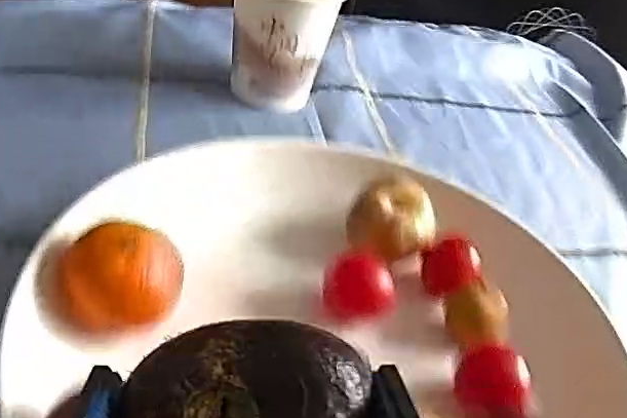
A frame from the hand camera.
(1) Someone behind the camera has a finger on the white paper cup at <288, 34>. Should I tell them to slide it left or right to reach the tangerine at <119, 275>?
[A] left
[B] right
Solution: [A]
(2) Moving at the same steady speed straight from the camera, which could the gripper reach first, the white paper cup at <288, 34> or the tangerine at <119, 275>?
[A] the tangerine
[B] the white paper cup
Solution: [A]
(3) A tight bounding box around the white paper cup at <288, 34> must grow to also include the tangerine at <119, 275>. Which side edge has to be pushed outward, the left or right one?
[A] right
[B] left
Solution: [B]
